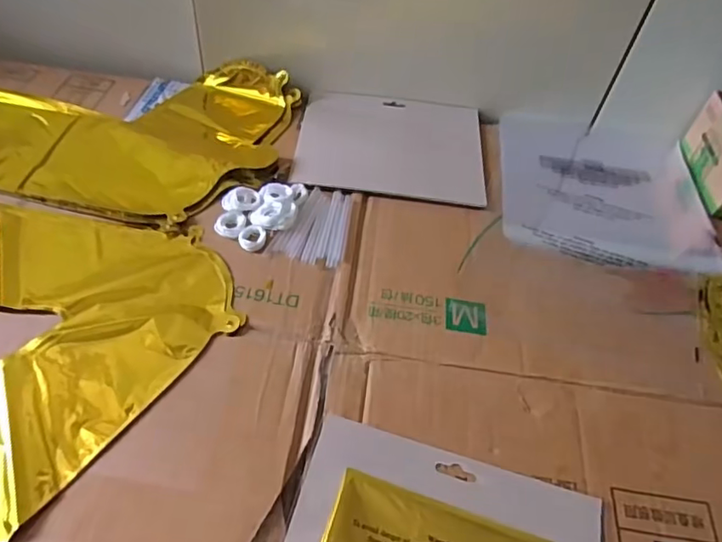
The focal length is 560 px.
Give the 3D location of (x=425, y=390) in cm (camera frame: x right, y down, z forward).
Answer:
(4.8, 9.0, 43.3)

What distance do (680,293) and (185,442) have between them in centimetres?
43.8

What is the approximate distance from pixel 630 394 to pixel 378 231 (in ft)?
0.808

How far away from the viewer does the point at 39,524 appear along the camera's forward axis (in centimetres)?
34.7

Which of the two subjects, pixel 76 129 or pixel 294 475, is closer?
pixel 294 475

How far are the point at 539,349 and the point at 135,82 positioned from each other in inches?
21.57

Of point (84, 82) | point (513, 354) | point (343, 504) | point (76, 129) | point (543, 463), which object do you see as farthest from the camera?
point (84, 82)

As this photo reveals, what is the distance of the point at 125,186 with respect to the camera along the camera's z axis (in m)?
0.530

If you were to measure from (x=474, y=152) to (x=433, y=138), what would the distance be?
1.96 inches

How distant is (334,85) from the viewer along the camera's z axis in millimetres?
743

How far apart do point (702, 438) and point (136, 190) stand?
51.6cm

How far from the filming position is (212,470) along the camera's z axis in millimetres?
373

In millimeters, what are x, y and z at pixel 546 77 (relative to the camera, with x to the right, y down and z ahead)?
(217, -228, 675)

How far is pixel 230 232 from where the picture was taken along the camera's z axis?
0.508 meters

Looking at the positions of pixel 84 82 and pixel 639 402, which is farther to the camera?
pixel 84 82

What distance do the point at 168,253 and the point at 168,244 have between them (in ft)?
0.040

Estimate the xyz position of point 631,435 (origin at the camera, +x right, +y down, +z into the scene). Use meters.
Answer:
(0.197, 0.120, 0.428)

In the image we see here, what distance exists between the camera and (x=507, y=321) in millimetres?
479

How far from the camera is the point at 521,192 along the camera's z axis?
0.593m

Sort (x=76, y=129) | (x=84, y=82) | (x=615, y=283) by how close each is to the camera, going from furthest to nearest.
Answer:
(x=84, y=82) > (x=76, y=129) > (x=615, y=283)

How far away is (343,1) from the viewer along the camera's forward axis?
0.695m

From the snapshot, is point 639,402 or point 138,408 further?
point 639,402

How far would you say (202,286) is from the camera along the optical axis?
0.468 m
